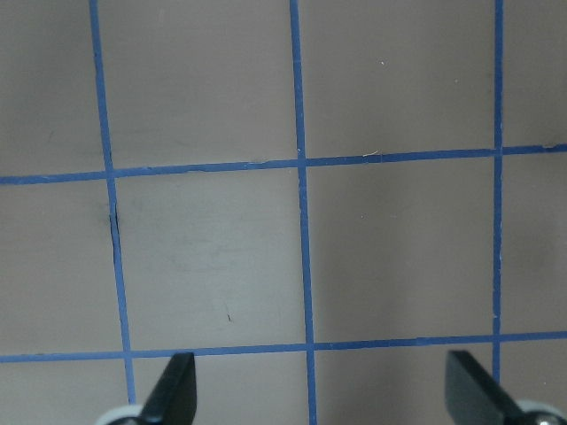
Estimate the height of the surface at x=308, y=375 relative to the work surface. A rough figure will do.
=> roughly 0 in
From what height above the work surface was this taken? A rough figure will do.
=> roughly 20 in
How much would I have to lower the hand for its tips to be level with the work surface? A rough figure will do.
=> roughly 14 in
